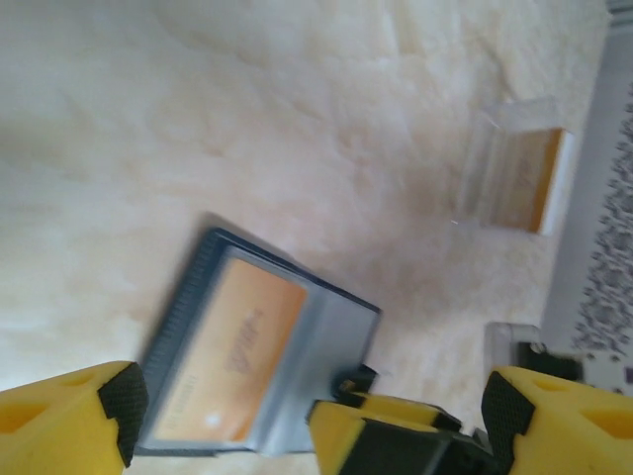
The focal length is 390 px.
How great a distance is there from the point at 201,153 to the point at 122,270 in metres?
0.058

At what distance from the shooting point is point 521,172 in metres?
0.323

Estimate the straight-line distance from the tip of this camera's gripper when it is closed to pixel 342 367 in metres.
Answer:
0.163

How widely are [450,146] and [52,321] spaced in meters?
0.291

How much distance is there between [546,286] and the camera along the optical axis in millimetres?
599

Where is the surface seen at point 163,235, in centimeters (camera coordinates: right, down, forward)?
(-6.1, -0.2, 16.3)

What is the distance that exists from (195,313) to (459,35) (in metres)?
0.280

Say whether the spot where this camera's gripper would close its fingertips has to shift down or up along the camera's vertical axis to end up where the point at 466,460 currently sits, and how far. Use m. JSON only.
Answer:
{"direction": "down", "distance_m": 0.059}

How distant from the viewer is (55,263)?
0.448ft

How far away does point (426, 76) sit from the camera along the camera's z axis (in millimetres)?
275

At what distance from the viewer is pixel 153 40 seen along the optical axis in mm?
146

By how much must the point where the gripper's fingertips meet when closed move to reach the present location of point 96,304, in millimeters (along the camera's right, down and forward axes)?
(-83, -10, 55)

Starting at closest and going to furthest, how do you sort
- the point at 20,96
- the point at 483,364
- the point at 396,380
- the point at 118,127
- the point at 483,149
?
1. the point at 20,96
2. the point at 118,127
3. the point at 396,380
4. the point at 483,149
5. the point at 483,364

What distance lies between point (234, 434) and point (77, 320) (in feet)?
0.325

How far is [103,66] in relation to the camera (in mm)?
136

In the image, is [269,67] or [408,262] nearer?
[269,67]

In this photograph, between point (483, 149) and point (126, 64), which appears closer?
point (126, 64)

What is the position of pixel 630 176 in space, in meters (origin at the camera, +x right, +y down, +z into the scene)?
(0.498, -0.100, 0.597)

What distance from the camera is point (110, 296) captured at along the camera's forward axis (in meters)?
0.152

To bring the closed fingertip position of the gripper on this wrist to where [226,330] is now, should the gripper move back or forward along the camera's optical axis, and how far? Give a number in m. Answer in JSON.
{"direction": "forward", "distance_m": 0.089}

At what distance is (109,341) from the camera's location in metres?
0.154

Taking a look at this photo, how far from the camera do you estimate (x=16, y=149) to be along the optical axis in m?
0.124

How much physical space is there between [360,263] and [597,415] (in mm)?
192

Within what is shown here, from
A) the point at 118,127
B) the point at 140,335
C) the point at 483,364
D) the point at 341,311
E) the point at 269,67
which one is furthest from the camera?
the point at 483,364

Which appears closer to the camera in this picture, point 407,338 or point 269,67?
point 269,67

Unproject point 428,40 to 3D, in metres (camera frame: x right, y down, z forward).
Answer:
(0.083, -0.140, 0.268)
